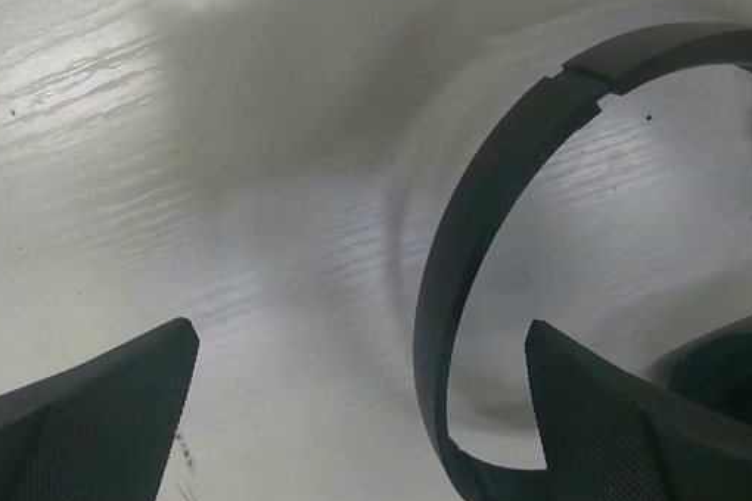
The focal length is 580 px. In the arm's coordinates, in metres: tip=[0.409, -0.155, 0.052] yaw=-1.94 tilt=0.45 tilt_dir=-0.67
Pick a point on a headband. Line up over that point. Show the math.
Headband: pixel (457, 254)
Spot straight below the gripper: (344, 261)
Offset right in the image ≈ 0.024 m
Offset up in the image ≈ 0.021 m
Image right, in the arm's axes = (cos(yaw), sin(yaw)) = (cos(-1.94), sin(-1.94)) = (-0.361, -0.933)
Image up, in the arm's axes = (-sin(yaw), cos(yaw)) = (0.933, -0.361)
Move = offset right × image right + offset up × image up = 0.024 × (-0.361, -0.933) + 0.021 × (0.933, -0.361) = (0.011, -0.030) m
New position = tip + move = (0.409, -0.155) + (0.011, -0.030) = (0.420, -0.185) m
Length of the move = √(0.011² + (-0.030)²) = 0.032 m
Lined up to begin with (within 0.02 m)? 0.032 ≥ 0.02, so no
